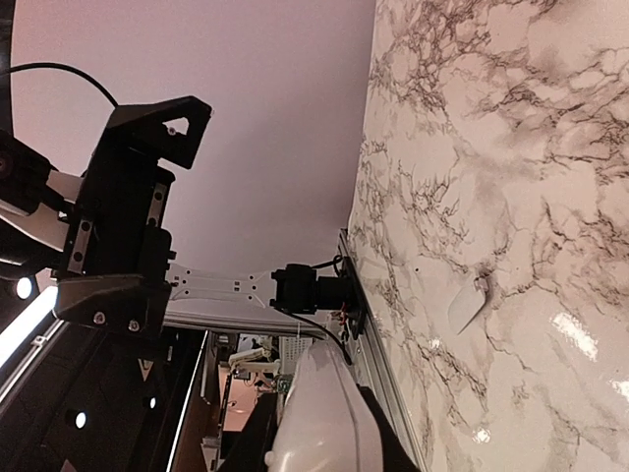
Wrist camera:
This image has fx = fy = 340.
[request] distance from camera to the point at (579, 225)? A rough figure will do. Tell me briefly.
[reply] Looks like 13 centimetres.
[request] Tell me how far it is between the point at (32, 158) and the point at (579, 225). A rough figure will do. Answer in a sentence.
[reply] It's about 30 centimetres.
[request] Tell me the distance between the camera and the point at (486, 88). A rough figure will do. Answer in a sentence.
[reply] Its depth is about 22 centimetres.
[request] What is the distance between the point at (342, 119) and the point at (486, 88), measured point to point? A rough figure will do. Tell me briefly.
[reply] Roughly 51 centimetres.
